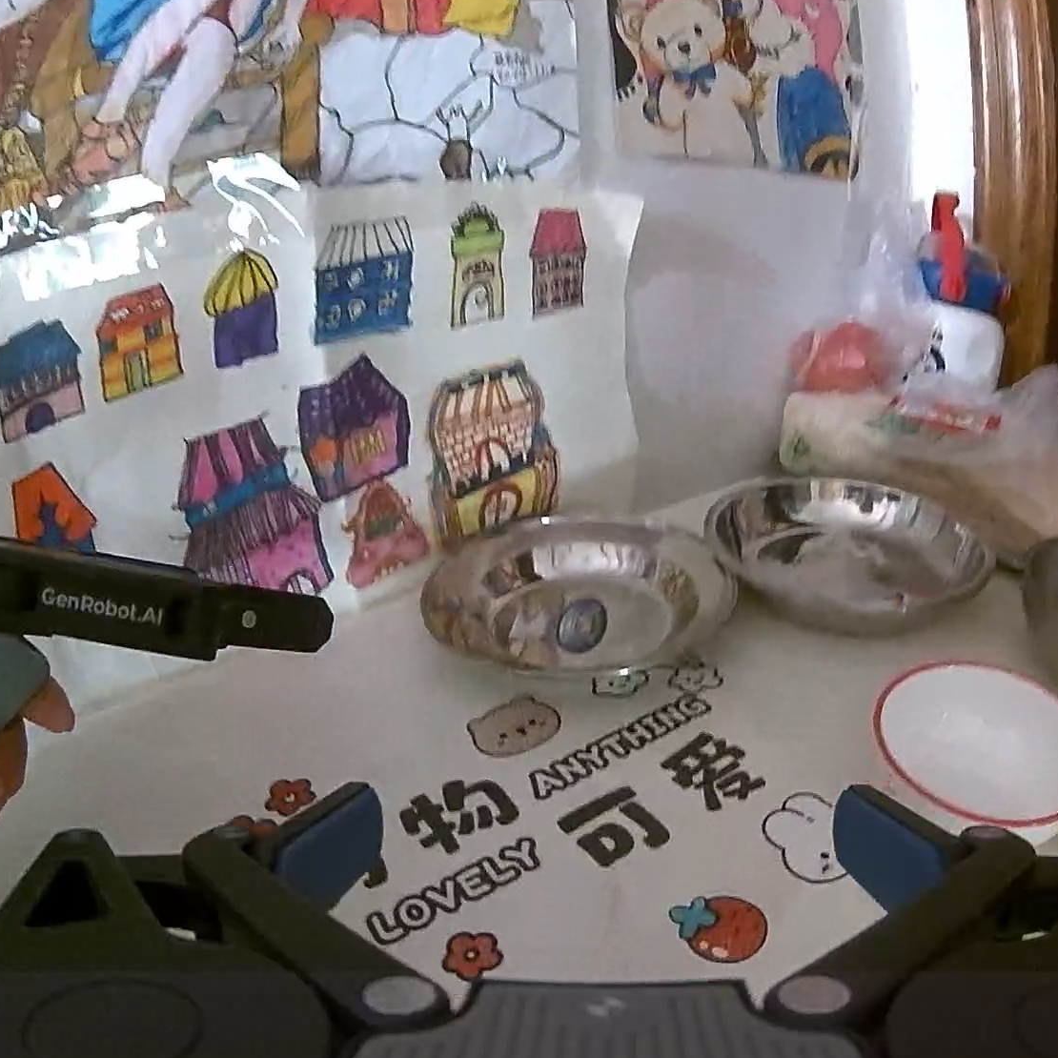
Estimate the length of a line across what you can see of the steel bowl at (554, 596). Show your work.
True size ≈ 16.2 cm
Edge pixels: (423, 590), (734, 605)
Size in the image = √((734 − 423)² + (605 − 590)²) = 311 px
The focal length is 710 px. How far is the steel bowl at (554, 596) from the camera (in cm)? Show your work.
Depth = focal length × true size / size in the image = 710 × 16.2 / 311 = 37.0 cm
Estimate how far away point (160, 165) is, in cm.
22.3
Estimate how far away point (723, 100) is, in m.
0.382
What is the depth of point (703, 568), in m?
0.382
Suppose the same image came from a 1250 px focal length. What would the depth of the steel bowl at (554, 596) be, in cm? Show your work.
Depth = focal length × true size / size in the image = 1250 × 16.2 / 311 = 65.1 cm
